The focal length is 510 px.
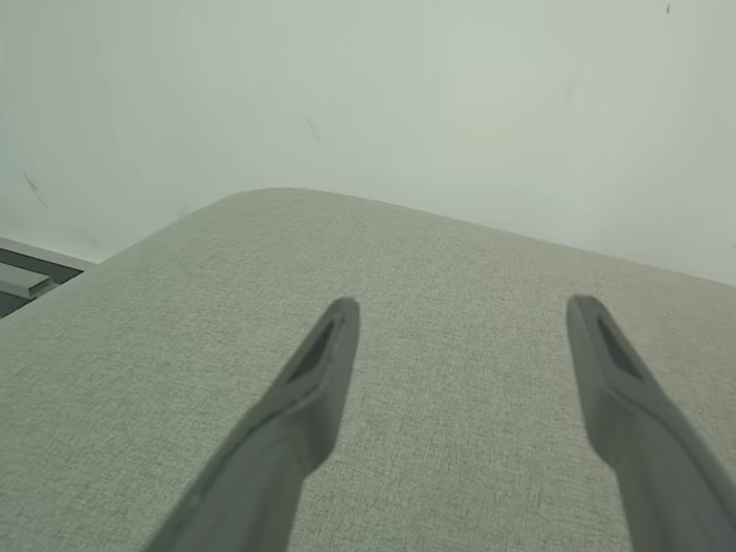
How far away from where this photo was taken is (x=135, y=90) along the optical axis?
2.496 feet

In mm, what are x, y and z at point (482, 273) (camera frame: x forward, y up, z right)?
(398, 2, 92)

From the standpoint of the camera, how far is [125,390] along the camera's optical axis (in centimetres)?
28.0

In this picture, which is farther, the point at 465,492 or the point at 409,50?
the point at 409,50

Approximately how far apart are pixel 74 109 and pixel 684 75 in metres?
0.825

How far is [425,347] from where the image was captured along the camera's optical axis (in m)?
0.308

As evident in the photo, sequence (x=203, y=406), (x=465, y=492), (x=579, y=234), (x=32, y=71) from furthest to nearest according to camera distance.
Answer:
(x=32, y=71), (x=579, y=234), (x=203, y=406), (x=465, y=492)

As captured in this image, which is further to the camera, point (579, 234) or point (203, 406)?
point (579, 234)

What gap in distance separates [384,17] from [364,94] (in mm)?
93

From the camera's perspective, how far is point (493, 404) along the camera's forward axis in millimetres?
268

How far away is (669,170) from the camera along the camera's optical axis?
577 mm

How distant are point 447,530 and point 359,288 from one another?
18.7cm

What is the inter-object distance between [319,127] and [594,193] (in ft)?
1.214

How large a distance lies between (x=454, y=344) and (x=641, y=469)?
0.247 m

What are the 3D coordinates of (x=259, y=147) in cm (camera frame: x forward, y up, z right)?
(73.5, 17.6, -14.5)

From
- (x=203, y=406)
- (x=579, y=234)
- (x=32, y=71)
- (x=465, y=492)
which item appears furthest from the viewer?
(x=32, y=71)

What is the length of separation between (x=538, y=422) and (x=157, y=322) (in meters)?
0.235

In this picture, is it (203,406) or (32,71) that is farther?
(32,71)

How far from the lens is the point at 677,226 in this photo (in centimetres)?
59.9

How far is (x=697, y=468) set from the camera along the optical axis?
0.060 meters

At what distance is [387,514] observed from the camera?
0.218 m

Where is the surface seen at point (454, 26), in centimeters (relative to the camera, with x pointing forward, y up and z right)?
(59.6, 29.4, 10.3)

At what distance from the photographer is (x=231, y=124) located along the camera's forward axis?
734 mm
